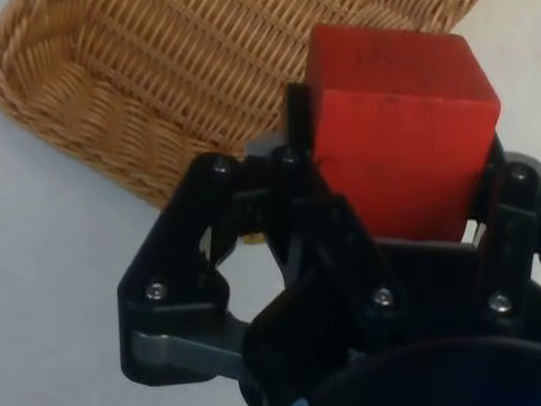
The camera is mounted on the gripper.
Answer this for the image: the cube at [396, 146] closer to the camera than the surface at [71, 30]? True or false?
true
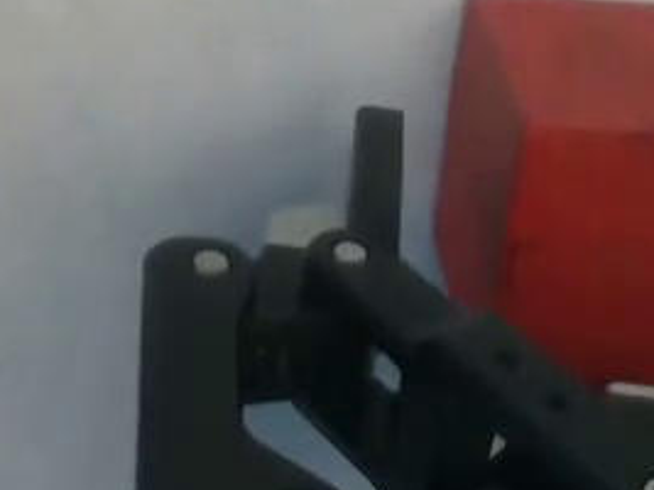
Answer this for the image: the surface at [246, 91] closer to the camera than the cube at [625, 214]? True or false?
false
